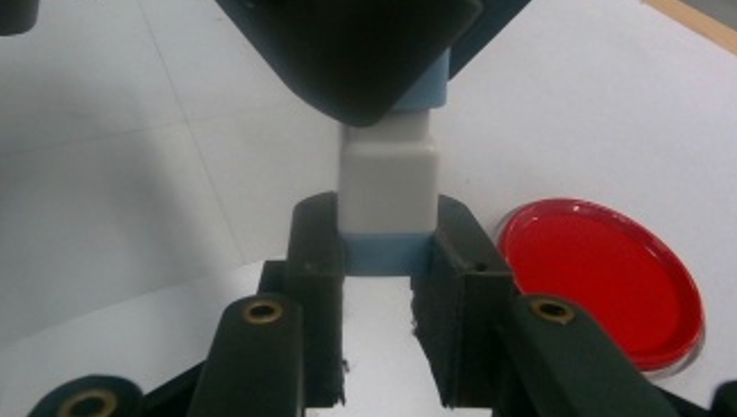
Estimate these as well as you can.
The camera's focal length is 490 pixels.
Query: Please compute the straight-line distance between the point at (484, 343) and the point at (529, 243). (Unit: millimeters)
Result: 130
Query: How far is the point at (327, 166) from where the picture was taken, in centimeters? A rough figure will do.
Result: 23
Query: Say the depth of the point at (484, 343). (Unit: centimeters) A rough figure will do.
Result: 8
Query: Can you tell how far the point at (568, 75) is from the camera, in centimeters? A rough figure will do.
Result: 32
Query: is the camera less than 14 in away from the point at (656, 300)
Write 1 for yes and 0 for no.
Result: 1
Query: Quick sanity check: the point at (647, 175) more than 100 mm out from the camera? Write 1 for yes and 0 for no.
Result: 1
